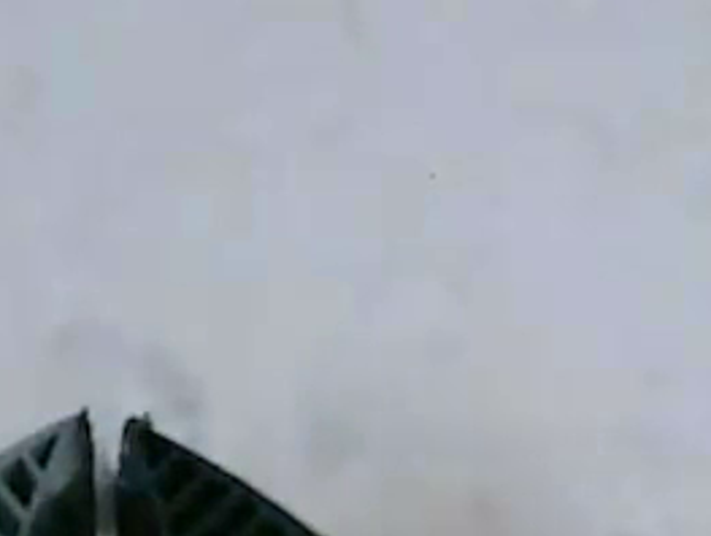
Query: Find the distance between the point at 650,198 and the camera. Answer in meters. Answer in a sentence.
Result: It's roughly 0.224 meters from the lens.
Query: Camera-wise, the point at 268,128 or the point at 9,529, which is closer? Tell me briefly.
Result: The point at 9,529.
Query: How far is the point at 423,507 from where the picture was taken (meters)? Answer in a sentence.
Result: It's 0.193 meters away.
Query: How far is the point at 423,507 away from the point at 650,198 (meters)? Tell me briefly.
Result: Somewhere around 0.071 meters.
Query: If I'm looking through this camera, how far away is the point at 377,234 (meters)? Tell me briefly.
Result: Depth: 0.205 meters.
